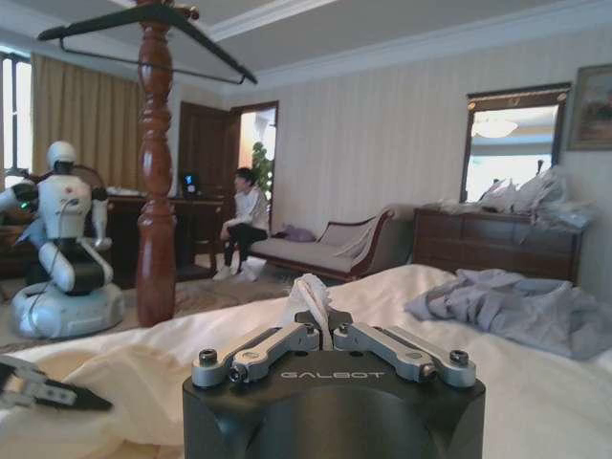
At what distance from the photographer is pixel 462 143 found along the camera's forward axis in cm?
336.5

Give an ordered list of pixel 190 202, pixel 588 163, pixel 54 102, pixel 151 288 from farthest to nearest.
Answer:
pixel 54 102 → pixel 190 202 → pixel 588 163 → pixel 151 288

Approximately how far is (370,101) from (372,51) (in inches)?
20.84

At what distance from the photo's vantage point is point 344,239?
13.263ft

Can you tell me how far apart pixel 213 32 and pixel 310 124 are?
1.446 m

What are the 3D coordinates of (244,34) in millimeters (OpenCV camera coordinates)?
(-590, -2017, 3802)

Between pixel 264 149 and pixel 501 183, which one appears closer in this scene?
pixel 501 183

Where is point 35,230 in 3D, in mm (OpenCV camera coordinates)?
(-1740, -8, 2423)

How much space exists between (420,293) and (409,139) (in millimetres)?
2764

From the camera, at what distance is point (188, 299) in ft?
10.143

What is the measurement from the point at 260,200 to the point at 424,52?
2.178m

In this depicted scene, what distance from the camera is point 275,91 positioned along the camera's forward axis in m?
4.857

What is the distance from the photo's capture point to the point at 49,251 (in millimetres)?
2279

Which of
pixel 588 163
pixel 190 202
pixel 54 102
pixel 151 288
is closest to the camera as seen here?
pixel 151 288

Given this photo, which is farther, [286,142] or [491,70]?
[286,142]

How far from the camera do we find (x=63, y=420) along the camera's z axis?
32.1cm

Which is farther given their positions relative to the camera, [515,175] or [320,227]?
[320,227]

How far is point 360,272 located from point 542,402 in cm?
261.9

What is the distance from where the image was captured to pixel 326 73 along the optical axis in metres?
4.326

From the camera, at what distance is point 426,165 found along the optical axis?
11.772 feet

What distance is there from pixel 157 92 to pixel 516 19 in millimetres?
3346

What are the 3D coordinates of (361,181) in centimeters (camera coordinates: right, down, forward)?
(64.5, -55.0, 404.6)

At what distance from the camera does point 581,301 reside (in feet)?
3.109
